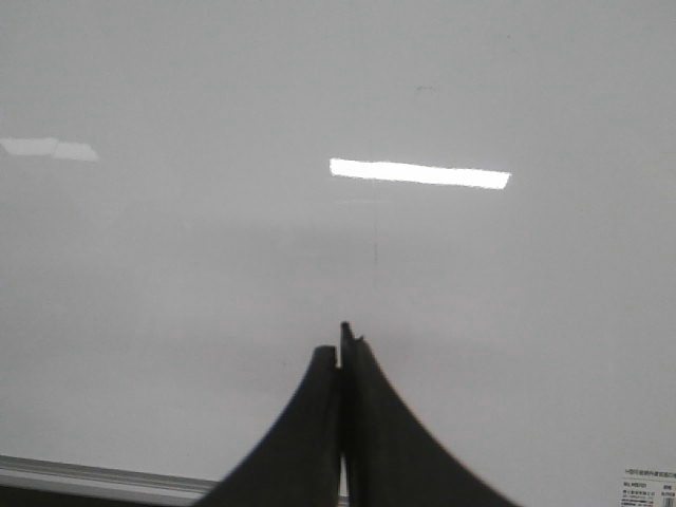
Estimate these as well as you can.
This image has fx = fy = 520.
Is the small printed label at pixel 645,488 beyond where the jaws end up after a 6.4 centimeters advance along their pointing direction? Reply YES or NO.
YES
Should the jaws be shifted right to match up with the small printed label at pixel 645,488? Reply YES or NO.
YES
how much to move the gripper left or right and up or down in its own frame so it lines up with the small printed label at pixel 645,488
16.9 centimeters to the right; 15.9 centimeters down
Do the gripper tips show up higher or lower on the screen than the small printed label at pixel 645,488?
higher
